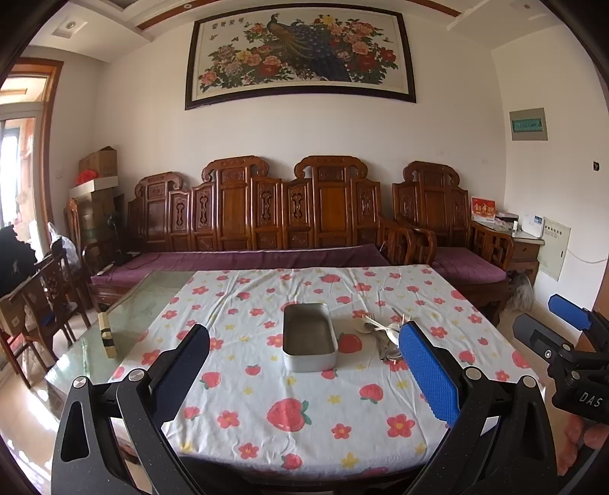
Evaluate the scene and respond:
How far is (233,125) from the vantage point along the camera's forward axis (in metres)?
1.49

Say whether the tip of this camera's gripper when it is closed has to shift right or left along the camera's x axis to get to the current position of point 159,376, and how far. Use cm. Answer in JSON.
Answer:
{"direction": "left", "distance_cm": 5.2}

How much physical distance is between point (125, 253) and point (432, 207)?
2.49 metres

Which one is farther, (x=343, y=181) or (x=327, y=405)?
(x=343, y=181)

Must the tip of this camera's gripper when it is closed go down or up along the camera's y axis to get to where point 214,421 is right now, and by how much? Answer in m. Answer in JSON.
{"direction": "down", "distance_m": 0.272}

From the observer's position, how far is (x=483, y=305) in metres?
1.12

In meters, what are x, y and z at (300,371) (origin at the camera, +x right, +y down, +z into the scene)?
(-0.008, 0.248, 0.475)

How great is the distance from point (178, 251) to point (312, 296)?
1.34 meters

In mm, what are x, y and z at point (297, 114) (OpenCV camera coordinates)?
(-51, -1044, 1465)

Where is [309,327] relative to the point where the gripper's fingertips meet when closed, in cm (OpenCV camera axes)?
(1.5, 15.4, 50.1)

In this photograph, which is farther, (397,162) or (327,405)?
(397,162)

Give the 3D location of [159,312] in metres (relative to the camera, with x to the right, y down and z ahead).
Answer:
(-0.504, 0.184, 0.688)

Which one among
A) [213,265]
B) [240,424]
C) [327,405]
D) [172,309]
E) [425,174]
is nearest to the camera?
[240,424]

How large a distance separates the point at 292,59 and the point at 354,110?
63.1cm

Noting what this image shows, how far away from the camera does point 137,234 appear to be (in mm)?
1656

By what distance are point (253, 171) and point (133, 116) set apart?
136.8cm

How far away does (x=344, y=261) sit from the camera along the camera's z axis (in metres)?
1.36

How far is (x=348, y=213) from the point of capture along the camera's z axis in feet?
5.24

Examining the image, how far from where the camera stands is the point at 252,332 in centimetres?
61.3

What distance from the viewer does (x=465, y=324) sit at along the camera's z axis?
57.6 cm

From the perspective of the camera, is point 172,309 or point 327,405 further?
point 172,309

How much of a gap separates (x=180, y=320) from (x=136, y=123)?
1964mm

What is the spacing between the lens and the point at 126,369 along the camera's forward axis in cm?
42.1

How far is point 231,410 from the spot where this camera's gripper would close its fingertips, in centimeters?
38.3

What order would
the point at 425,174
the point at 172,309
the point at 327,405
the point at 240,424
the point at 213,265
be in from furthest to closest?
the point at 425,174 → the point at 213,265 → the point at 172,309 → the point at 327,405 → the point at 240,424

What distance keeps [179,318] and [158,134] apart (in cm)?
170.5

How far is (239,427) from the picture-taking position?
33.6 cm
